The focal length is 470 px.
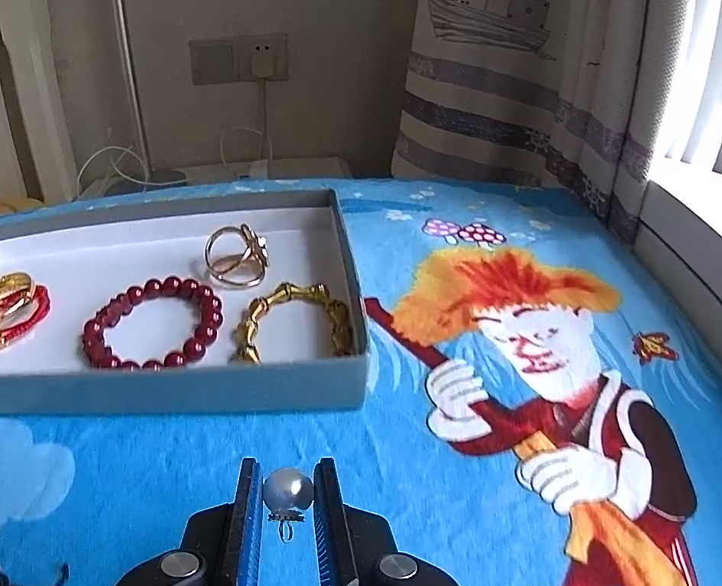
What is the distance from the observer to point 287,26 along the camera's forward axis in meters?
0.755

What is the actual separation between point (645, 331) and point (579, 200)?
206 millimetres

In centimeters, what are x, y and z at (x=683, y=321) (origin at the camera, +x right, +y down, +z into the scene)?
(24.0, 1.1, 29.0)

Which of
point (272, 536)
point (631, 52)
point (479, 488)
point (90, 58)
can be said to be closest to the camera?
point (272, 536)

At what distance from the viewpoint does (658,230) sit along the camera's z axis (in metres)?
0.332

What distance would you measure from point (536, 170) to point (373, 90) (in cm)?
39.3

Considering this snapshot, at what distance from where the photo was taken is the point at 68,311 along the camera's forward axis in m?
0.252

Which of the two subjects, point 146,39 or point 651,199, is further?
point 146,39

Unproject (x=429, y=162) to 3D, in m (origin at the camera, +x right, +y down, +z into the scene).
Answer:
(0.093, -0.171, 0.602)

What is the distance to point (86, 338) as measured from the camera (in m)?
0.219

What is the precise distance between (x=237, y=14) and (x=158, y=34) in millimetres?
150

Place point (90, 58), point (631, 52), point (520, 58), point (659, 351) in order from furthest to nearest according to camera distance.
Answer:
1. point (90, 58)
2. point (520, 58)
3. point (631, 52)
4. point (659, 351)

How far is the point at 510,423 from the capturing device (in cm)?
20.6

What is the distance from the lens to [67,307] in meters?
0.255

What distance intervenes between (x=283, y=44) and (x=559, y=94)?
20.22 inches

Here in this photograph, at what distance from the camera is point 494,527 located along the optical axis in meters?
0.163

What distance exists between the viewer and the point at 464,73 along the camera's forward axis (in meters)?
0.539

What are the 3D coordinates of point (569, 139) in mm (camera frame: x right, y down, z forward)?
(232, -173, 466)

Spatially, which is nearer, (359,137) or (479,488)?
(479,488)

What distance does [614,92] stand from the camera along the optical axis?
346 millimetres

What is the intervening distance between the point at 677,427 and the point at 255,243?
0.265m

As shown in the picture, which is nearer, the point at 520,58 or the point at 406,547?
the point at 406,547

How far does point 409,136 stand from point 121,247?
0.439 metres
